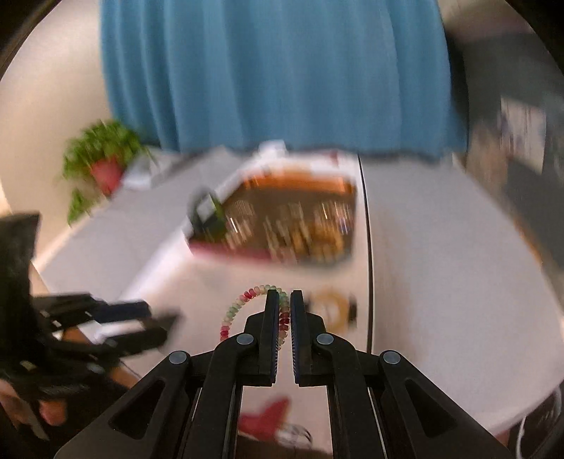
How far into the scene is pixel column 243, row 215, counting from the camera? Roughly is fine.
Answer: Roughly 38cm from the viewpoint.
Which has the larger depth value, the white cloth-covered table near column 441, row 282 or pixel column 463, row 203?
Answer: Pixel column 463, row 203 is further.
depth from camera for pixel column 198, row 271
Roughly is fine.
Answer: Close to 28cm.
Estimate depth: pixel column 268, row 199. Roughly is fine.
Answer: Around 42cm.
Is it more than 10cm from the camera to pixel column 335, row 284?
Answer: yes
